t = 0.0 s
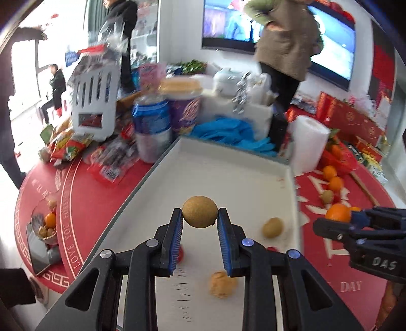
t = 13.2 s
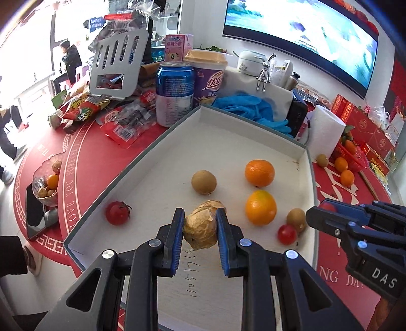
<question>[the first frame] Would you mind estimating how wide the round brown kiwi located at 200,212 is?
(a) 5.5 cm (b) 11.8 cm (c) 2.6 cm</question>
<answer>c</answer>
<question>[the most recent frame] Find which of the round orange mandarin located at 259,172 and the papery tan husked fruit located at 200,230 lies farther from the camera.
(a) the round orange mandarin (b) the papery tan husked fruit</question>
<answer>a</answer>
